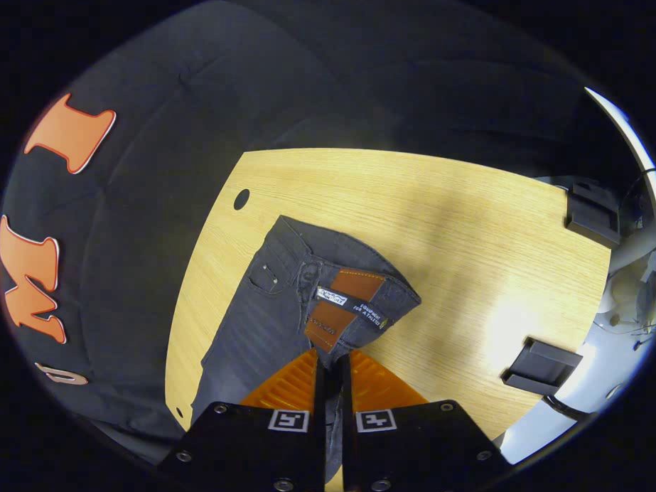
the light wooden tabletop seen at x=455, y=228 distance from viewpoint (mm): 206
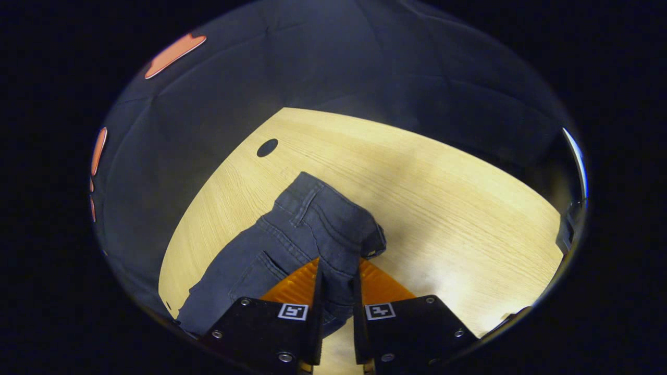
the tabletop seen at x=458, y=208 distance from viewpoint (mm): 137
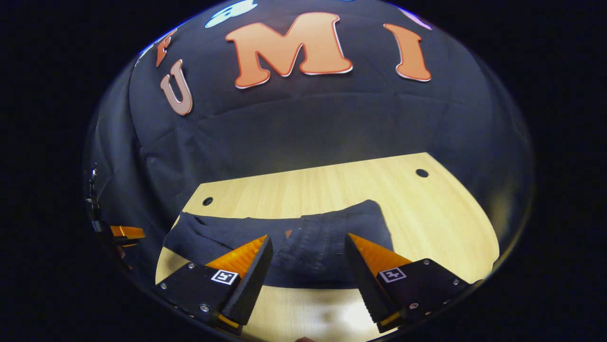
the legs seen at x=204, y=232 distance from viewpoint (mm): 364
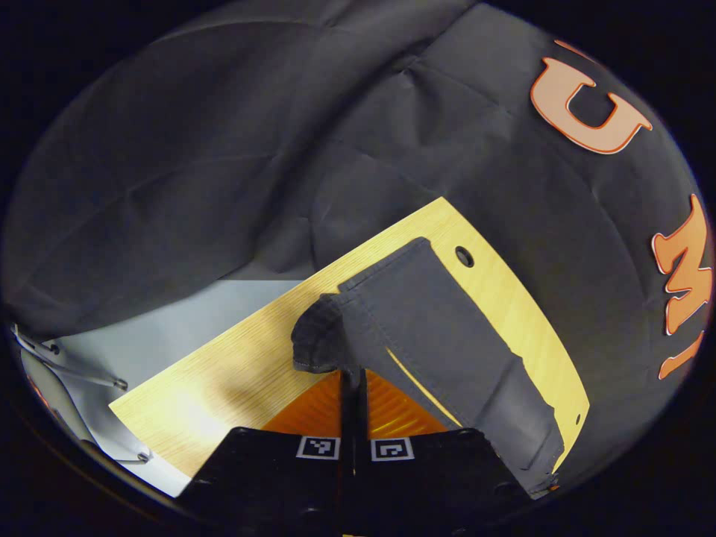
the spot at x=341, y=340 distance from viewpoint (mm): 268
